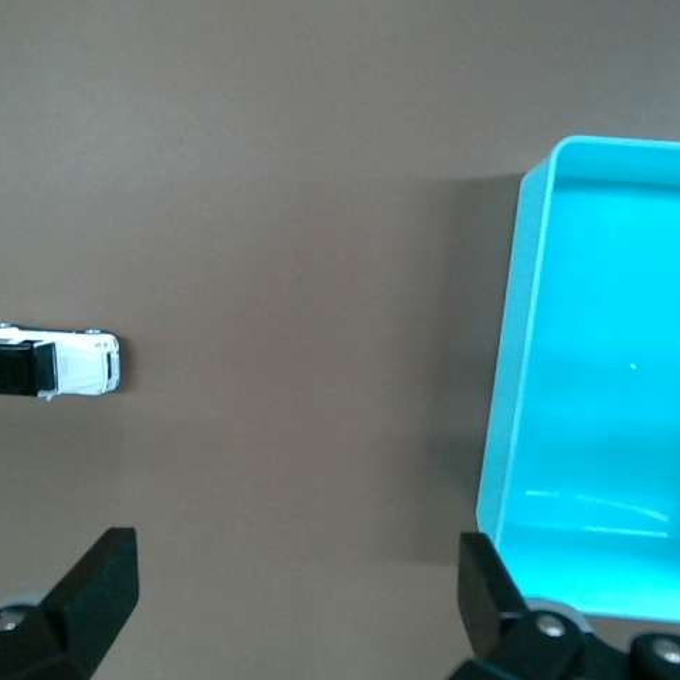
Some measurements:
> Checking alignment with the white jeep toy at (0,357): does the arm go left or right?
Left.
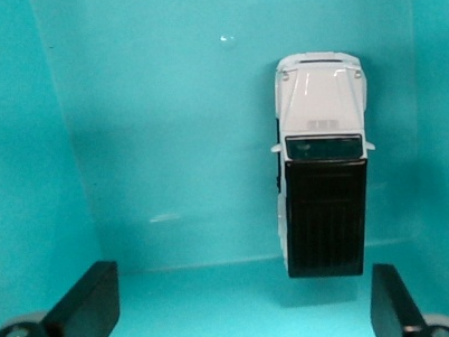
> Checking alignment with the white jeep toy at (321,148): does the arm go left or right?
Right.
